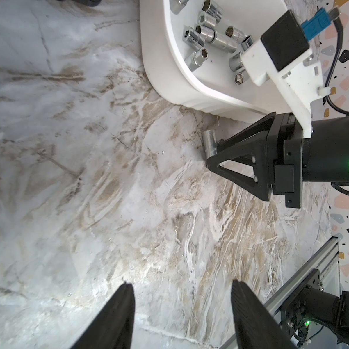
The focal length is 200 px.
**Question:** The white storage box near [179, 87]: nearer than 0.23 meters to the end effector's fingertips? True or false?
**Answer:** True.

**Question:** Is it a move to the right to line the TCP up with the small chrome socket near [211, 142]? True or false?
**Answer:** True.

**Question:** How far does the arm still need to advance before the fingertips are even with the small chrome socket near [211, 142]?
**Answer:** 0.187 meters.

